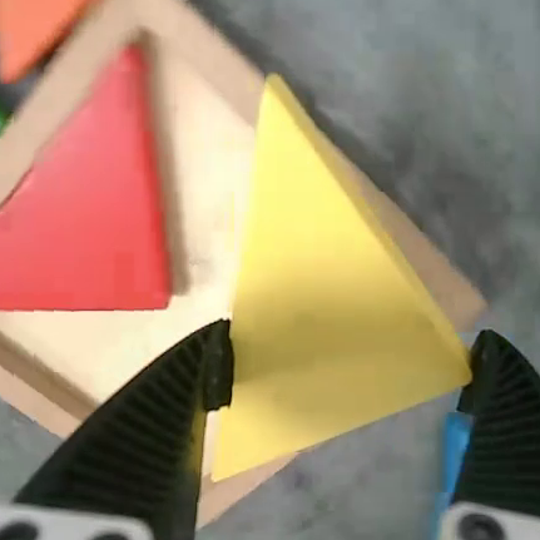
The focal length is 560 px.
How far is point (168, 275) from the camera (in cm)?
15.5
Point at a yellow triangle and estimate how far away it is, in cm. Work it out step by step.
Position in the image: (342, 340)
Edge pixels: (238, 276), (432, 300)
Apparent size = sqrt((432 - 238)^2 + (300 - 276)^2) = 195 px
True size: about 4.0 cm
Depth = focal length * true size / apparent size = 560 * 4.0 / 195 = 11.5 cm
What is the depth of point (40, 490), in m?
0.078
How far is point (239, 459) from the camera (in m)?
0.140
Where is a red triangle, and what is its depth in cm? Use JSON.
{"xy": [73, 242], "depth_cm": 14.9}
